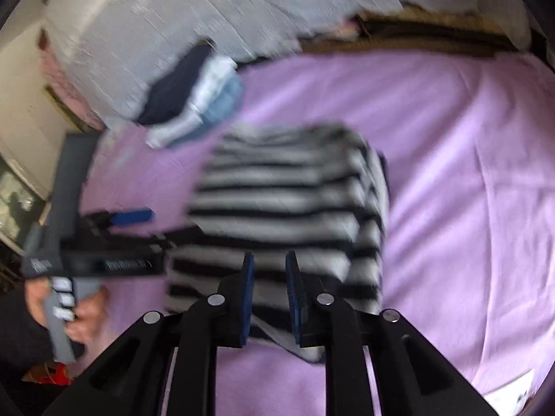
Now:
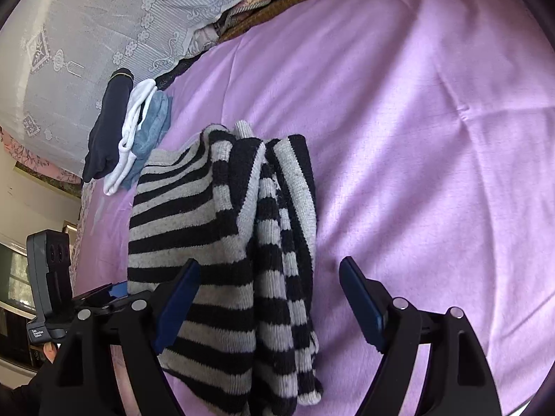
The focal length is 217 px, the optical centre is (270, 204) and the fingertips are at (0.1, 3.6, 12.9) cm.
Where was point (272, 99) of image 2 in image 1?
[357, 122]
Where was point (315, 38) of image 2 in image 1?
[398, 89]
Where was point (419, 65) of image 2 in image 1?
[465, 137]
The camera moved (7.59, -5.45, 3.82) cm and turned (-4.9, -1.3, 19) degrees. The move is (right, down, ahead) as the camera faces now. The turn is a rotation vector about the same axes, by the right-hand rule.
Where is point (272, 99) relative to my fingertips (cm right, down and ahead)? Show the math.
Match in image 1: (357, 122)
Lens distortion: too large to triangulate
Depth by eye ≈ 21.1 cm
Right of the camera ≈ 0.2 cm
Down from the camera ≈ -11.2 cm
From the fingertips = (right, down, depth) - fingertips = (0.2, -11.2, 21.1) - (0.1, 3.6, 12.9) = (0.1, -14.8, 8.2) cm
Between the fingers? no
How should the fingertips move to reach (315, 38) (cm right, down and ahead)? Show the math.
Match in image 1: (398, 89)
Lens distortion: too large to triangulate
Depth by eye ≈ 19.3 cm
Right of the camera ≈ 5.2 cm
Down from the camera ≈ -19.3 cm
From the fingertips = (right, down, depth) - fingertips = (5.2, -19.3, 19.3) - (0.1, 3.6, 12.9) = (5.1, -22.9, 6.4) cm
Between the fingers? no
